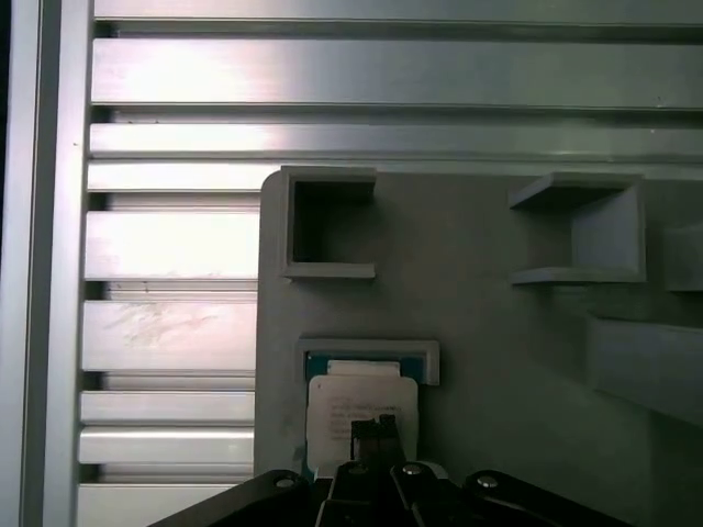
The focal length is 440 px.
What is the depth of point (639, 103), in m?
0.199
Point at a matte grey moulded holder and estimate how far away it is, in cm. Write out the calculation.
Position in the image: (587, 216)
Endpoints: (525, 229), (643, 226)
Size in pixels = sqrt((643 - 525)^2 + (229 - 226)^2) = 118 px
Actual size ≈ 4.7 cm
Depth = focal length * actual size / size in pixels = 440 * 4.7 / 118 = 17.5 cm
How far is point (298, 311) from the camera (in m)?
0.185
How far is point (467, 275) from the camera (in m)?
0.187
